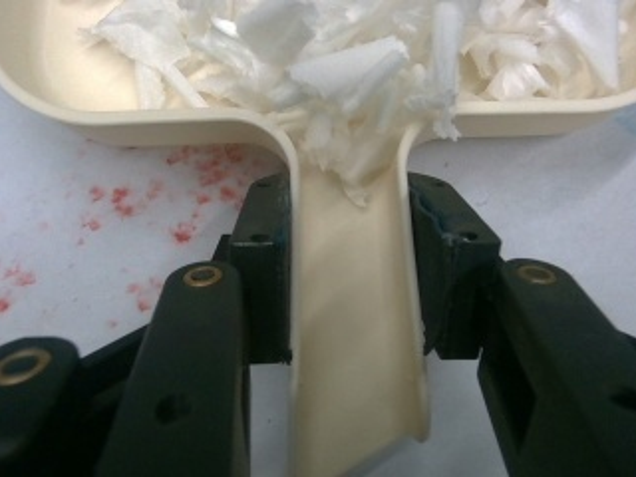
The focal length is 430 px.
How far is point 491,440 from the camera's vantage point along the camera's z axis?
10.4 centimetres

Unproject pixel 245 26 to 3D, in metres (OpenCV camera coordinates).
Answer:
(-0.017, -0.049, 0.099)

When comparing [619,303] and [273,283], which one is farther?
[619,303]

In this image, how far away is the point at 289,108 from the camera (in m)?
0.099

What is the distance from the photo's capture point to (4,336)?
0.375 feet

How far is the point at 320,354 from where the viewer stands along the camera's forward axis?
0.093 m

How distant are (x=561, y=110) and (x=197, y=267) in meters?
0.080

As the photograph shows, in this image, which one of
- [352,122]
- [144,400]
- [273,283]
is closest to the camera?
[144,400]

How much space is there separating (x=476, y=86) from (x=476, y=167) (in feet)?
0.070

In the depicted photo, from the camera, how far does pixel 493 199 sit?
114 mm

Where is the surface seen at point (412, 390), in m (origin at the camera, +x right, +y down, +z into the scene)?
(0.019, 0.031, 0.087)

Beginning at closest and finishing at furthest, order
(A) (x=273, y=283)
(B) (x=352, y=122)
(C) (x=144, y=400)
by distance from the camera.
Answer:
(C) (x=144, y=400), (A) (x=273, y=283), (B) (x=352, y=122)

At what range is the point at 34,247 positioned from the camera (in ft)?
0.387

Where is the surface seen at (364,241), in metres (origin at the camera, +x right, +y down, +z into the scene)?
(0.011, 0.001, 0.100)

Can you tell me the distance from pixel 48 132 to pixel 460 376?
13.1cm

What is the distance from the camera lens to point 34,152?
4.82 inches

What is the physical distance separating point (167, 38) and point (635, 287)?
0.443 feet

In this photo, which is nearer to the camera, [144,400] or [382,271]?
[144,400]

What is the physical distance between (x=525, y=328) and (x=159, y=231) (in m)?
0.093

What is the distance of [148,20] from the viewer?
0.107 m

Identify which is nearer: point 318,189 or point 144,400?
point 144,400

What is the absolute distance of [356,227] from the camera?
0.331 ft

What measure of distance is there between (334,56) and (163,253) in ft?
0.219
